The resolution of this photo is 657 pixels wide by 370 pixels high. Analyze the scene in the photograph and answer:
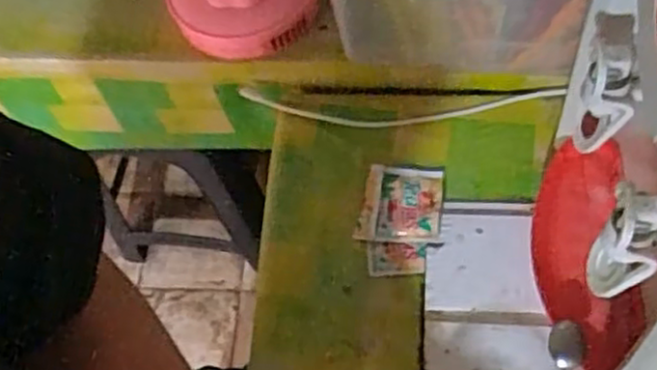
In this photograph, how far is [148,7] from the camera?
2.629 feet

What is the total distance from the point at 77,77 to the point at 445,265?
0.437 meters

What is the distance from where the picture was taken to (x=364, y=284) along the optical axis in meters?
0.658

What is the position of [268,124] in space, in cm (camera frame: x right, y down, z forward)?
(-6.7, -6.9, 83.5)

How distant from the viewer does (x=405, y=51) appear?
0.703 m

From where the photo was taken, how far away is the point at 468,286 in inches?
25.38

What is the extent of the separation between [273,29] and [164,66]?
0.421 feet

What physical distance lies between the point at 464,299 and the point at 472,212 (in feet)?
0.283

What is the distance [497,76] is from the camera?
2.294ft

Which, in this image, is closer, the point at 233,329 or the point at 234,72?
the point at 234,72

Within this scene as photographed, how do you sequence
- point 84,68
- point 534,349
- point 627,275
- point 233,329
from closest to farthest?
1. point 627,275
2. point 534,349
3. point 84,68
4. point 233,329

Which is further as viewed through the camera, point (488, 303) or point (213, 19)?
point (213, 19)

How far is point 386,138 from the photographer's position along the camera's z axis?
28.21 inches

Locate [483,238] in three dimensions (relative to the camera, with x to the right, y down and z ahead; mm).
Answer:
(141, 48, 663)

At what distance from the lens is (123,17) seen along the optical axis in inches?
31.76

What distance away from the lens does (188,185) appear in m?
1.543

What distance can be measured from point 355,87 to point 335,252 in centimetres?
17.8

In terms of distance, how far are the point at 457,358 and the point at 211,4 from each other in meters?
0.407

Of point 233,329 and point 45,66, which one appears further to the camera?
point 233,329

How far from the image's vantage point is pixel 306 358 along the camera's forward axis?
627mm

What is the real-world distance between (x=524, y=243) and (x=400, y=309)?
0.127m

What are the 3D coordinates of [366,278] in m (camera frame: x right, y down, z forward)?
(0.034, 0.084, 0.661)

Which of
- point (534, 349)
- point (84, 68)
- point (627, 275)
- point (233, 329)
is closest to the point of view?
point (627, 275)
